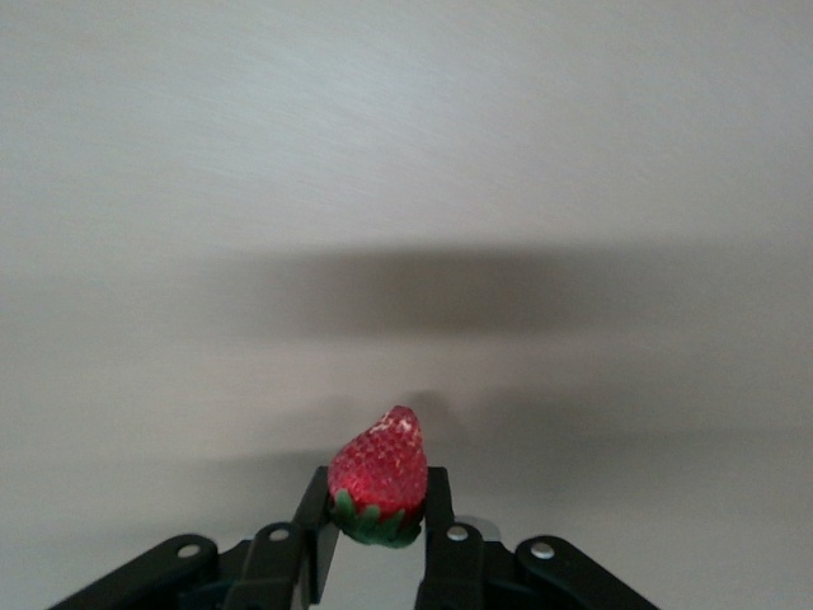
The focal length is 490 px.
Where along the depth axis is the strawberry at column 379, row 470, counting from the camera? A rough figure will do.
0.13 meters
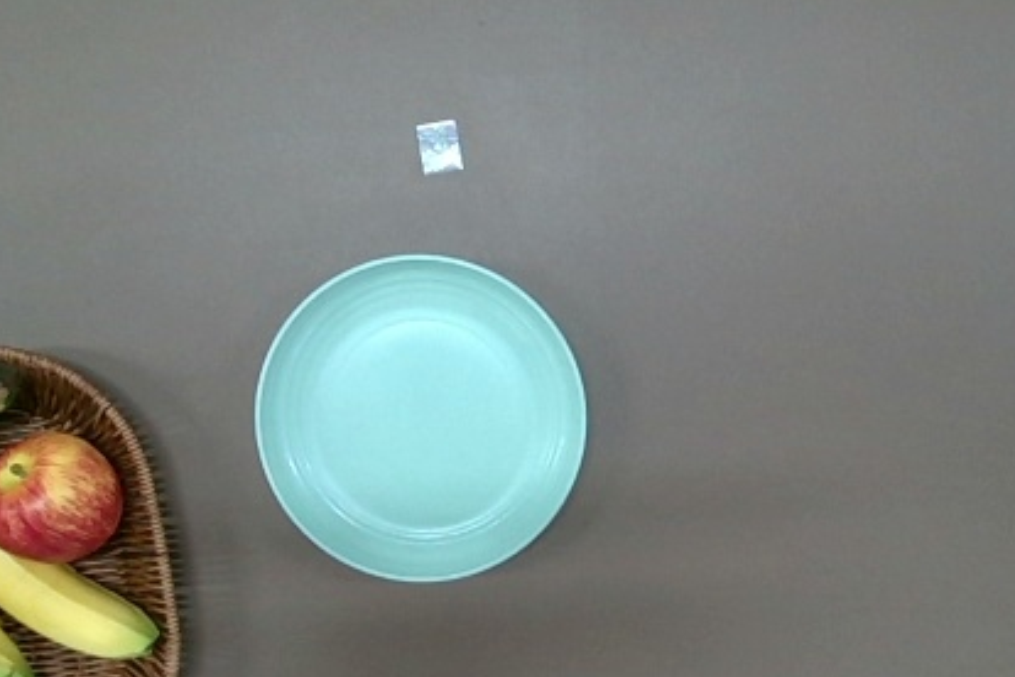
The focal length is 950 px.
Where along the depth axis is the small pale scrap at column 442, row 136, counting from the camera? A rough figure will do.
0.57 meters
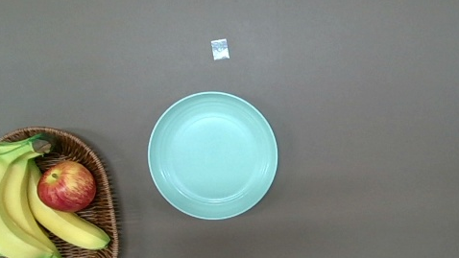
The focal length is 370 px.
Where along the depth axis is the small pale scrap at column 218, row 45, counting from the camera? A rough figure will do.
0.57 meters
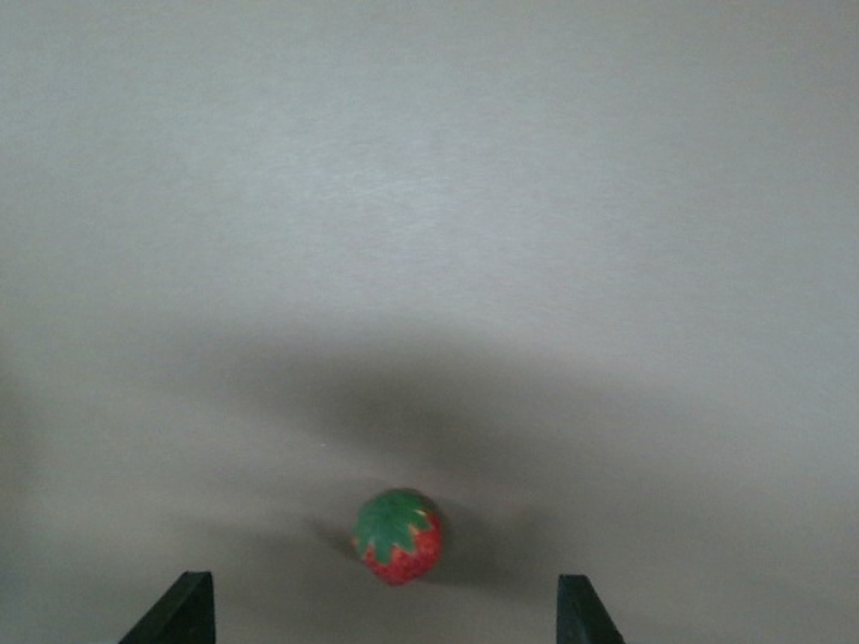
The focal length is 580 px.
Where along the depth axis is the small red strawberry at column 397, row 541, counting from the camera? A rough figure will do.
0.20 meters
